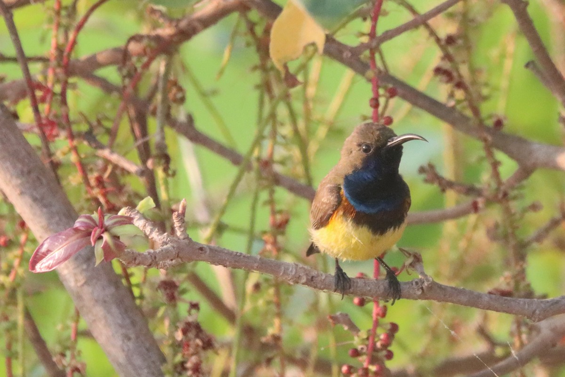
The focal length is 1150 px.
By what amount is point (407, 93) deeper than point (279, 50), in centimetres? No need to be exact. 11cm
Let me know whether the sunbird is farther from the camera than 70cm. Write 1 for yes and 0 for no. 0
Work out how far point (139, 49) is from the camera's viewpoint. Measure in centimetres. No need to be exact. 50cm
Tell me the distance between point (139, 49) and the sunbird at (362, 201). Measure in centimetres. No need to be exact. 12cm
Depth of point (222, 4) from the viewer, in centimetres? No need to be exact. 49cm
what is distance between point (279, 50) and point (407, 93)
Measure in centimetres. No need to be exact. 12cm
